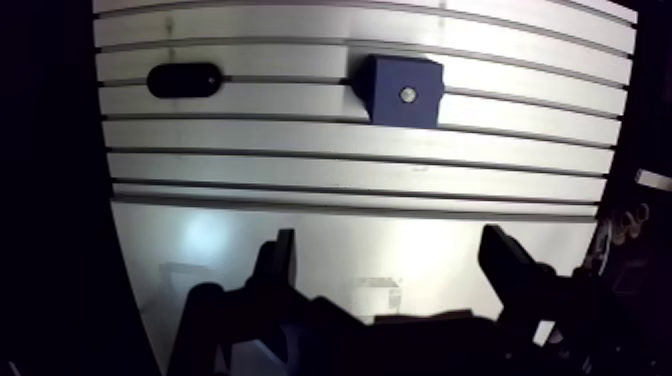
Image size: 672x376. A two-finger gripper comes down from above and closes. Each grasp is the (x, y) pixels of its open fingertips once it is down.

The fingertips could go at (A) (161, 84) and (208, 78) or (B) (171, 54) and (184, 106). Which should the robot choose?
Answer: B

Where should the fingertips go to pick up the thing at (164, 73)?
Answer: [[183, 55], [185, 106]]

